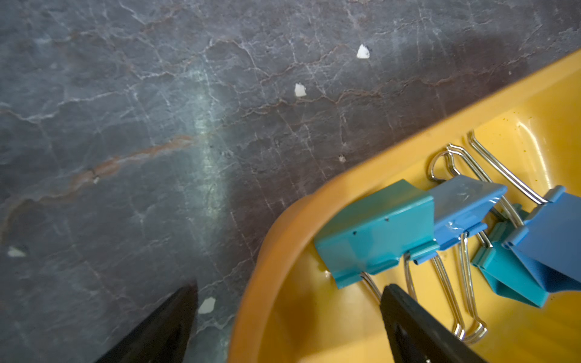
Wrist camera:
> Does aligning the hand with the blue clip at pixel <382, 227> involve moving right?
yes
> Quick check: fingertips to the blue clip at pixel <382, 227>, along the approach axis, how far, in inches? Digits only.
0.4
